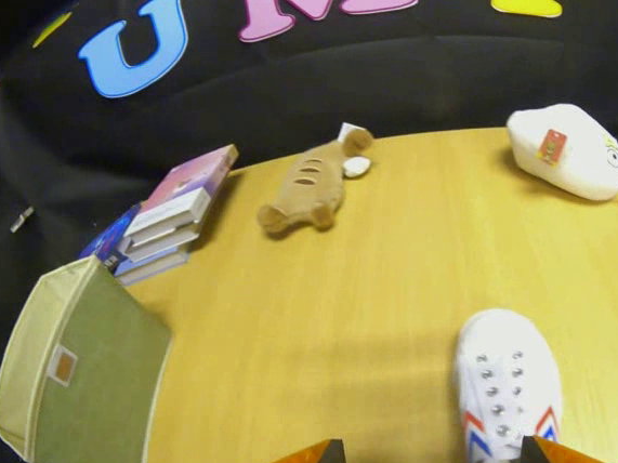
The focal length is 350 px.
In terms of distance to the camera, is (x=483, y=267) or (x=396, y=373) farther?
(x=483, y=267)

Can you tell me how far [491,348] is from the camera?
0.229 m

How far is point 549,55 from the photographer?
55.1 centimetres

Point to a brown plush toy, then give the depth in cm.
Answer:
(312, 184), 52.9 cm

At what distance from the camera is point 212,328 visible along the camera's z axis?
456mm

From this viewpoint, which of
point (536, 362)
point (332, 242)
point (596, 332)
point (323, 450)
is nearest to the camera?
point (323, 450)

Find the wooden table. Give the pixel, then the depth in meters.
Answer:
(382,316), 0.357 meters

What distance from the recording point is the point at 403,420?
0.258m

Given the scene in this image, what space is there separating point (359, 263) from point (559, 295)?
0.787 ft

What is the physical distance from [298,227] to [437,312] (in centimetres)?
28.6

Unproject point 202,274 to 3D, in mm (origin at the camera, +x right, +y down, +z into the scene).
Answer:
(-177, 69, 565)

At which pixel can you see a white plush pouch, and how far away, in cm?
(572,150), 33.9 cm

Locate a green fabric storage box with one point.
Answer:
(81, 381)

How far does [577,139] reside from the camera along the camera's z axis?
13.22 inches

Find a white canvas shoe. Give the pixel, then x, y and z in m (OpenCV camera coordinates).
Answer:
(504, 412), at (0.124, 0.137, 0.179)

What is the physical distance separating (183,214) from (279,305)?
0.817ft

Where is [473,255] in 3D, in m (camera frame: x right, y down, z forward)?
(0.185, 0.028, 0.373)

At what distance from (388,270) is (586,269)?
22.8cm

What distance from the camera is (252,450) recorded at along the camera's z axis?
292mm

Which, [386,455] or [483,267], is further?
[483,267]

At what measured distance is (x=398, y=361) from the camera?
30.6cm

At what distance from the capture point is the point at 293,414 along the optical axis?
30.9cm
